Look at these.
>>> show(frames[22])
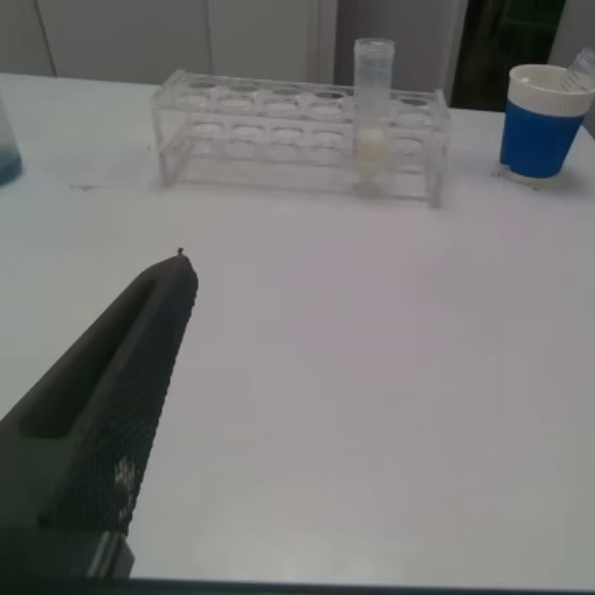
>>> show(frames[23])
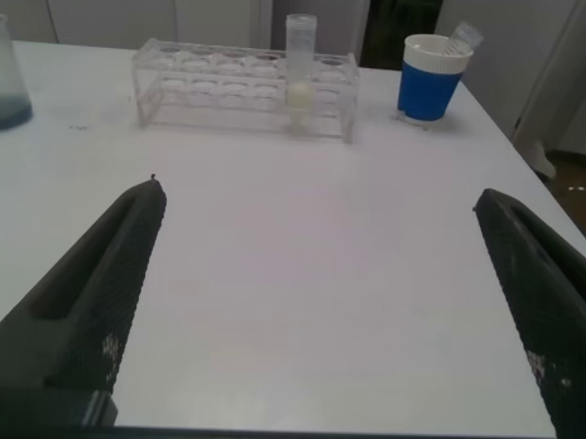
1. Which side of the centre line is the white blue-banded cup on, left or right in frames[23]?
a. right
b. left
a
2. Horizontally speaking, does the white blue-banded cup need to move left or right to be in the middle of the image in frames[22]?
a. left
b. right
a
